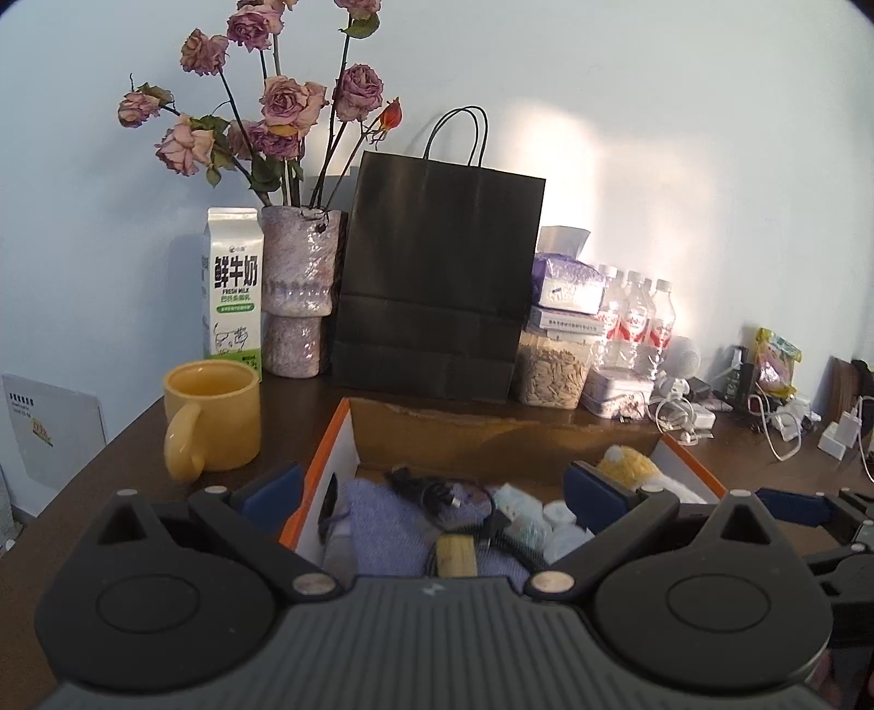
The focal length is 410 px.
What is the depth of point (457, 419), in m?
0.364
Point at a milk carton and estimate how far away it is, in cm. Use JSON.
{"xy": [235, 237], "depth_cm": 44.1}
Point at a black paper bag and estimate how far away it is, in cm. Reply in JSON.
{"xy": [435, 287], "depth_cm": 53.8}
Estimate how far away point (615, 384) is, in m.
0.572
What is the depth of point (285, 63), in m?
0.499
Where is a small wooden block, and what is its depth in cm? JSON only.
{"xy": [456, 558], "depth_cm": 19.7}
